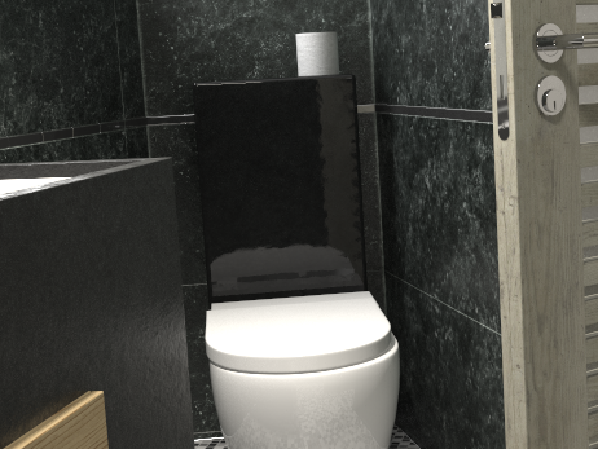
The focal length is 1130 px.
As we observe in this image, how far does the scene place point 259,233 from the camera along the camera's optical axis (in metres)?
3.48

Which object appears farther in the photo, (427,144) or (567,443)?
(427,144)

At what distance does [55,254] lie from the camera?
168cm

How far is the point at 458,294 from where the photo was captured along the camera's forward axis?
10.0 ft

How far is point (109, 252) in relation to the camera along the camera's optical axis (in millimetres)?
1859

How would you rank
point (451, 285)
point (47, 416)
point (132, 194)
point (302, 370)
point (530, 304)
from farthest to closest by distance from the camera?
point (451, 285)
point (302, 370)
point (132, 194)
point (530, 304)
point (47, 416)

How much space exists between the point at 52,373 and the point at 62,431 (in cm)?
9

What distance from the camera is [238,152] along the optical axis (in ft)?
11.3

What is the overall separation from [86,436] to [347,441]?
115 cm

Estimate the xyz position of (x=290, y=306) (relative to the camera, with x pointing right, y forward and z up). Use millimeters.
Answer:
(-21, 3228, -232)

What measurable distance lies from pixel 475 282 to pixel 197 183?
114cm

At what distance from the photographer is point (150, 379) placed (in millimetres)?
2012

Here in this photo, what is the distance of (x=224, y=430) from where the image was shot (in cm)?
287

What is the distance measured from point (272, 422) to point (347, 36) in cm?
145

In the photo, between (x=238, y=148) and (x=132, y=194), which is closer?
(x=132, y=194)

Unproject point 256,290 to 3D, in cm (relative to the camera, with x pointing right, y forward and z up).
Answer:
(-13, 350, -20)

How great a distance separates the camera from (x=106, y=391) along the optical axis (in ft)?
6.02

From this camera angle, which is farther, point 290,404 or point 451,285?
point 451,285

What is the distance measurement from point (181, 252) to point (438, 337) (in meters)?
0.93

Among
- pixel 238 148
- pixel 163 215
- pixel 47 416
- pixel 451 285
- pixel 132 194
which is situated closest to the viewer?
pixel 47 416

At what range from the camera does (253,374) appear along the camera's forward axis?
2.71 m

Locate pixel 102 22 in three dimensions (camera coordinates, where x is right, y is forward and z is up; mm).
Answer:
(-567, 3351, 589)

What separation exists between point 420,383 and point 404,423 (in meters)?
0.27
